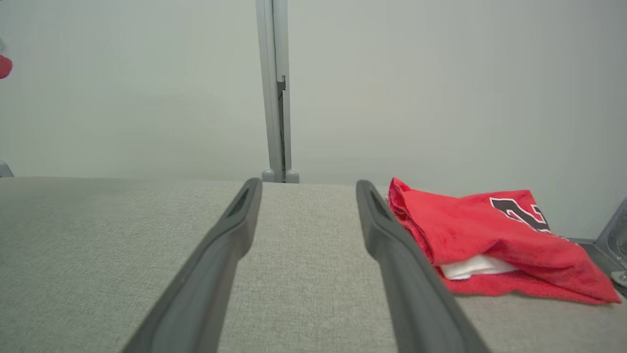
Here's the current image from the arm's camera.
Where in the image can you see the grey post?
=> <275, 92>
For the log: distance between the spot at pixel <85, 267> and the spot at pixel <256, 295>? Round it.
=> 7 in.
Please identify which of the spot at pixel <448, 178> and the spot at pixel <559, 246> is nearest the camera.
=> The spot at pixel <559, 246>.
